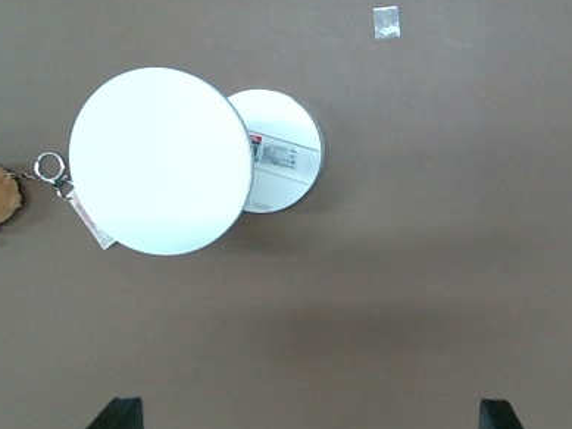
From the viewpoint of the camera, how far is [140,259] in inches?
24.10

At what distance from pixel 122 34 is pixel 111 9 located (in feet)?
0.086

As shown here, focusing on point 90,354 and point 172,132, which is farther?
point 90,354

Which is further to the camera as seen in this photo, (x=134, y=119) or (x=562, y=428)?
(x=562, y=428)

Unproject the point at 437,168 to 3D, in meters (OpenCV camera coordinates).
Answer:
(0.150, -0.046, 0.552)

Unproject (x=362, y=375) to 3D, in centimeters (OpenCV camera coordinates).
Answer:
(8.1, 16.9, 59.9)

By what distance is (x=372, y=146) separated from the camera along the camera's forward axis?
0.559 m

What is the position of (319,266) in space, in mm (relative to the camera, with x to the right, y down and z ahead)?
(35, 53, 586)

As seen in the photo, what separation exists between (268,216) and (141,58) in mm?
201

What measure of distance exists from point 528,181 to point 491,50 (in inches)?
5.25

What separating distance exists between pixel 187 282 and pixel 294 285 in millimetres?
112

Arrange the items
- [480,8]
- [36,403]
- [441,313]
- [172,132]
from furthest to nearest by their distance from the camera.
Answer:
[36,403] → [441,313] → [480,8] → [172,132]

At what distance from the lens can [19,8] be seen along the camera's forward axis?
0.587 meters

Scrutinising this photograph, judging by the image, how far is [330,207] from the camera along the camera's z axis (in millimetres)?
575

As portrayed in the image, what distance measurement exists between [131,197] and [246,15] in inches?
10.60

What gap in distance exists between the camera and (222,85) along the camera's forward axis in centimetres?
57.0

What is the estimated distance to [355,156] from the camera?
1.847 ft

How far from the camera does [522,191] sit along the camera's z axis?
54.4 cm

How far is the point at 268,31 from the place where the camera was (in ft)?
1.821

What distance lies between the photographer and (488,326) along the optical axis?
57.1cm

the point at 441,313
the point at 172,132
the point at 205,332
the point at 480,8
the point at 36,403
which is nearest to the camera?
the point at 172,132

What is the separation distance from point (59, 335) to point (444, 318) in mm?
409

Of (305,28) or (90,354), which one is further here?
(90,354)
